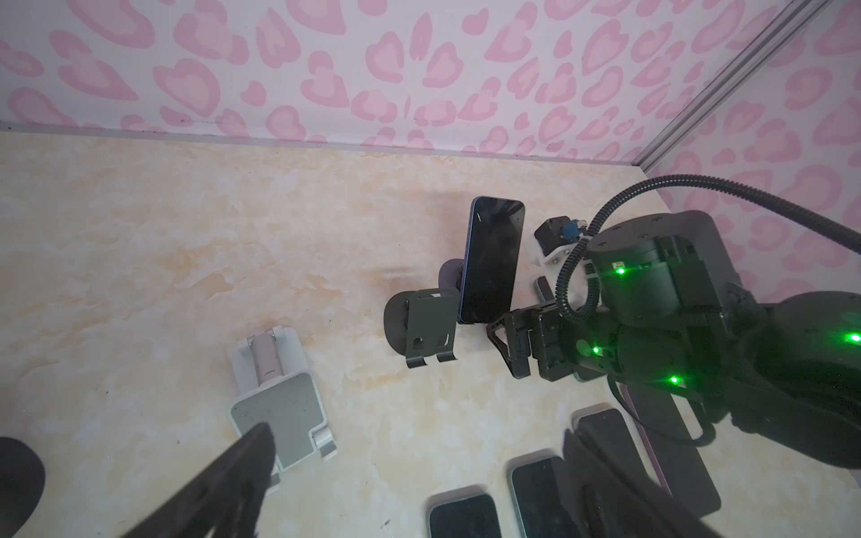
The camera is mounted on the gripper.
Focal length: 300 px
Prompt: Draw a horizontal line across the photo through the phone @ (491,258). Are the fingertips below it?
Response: Yes.

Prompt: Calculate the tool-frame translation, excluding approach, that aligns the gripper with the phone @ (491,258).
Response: Shift 9.3cm right and 6.7cm down.

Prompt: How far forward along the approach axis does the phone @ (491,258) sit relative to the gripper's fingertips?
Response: About 27.4cm along the axis.

